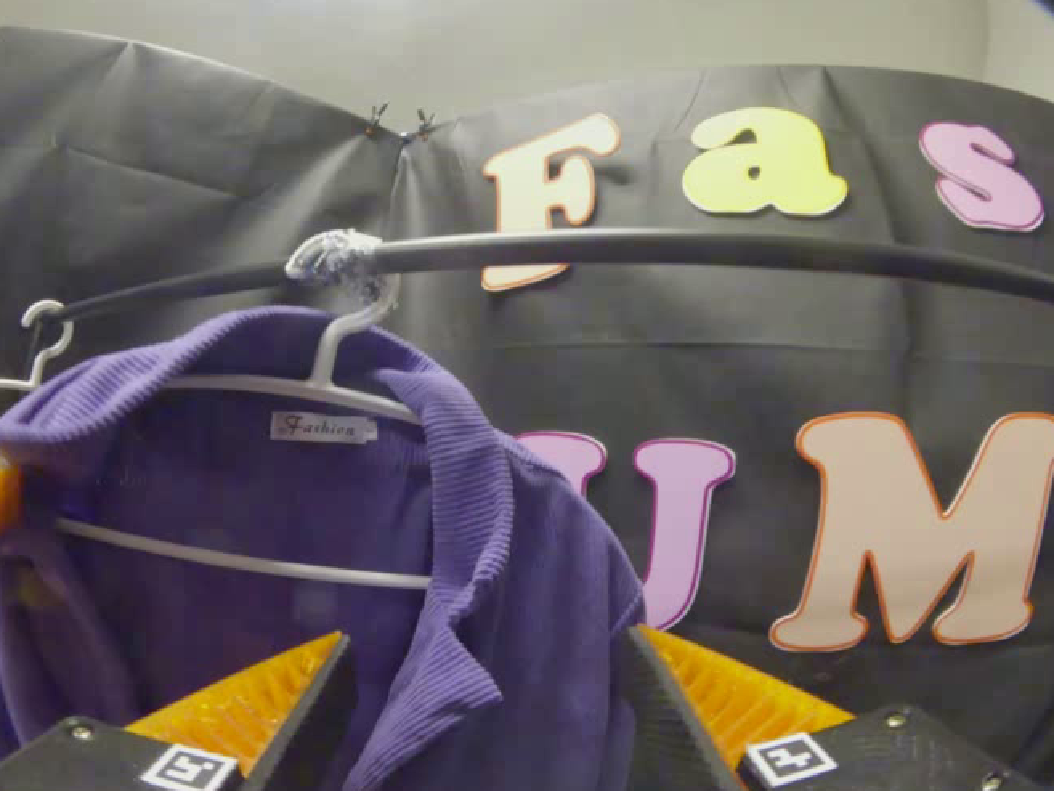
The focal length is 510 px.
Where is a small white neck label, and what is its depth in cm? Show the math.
Position in the image: (297, 427)
Endpoints: (272, 425), (376, 430)
Size in the image = sqrt((376 - 272)^2 + (430 - 425)^2) = 104 px
Real size ≈ 5.2 cm
Depth = focal length * real size / size in the image = 510 * 5.2 / 104 = 25.5 cm
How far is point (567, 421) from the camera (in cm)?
65.6
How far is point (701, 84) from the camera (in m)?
0.630
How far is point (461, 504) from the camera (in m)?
0.227
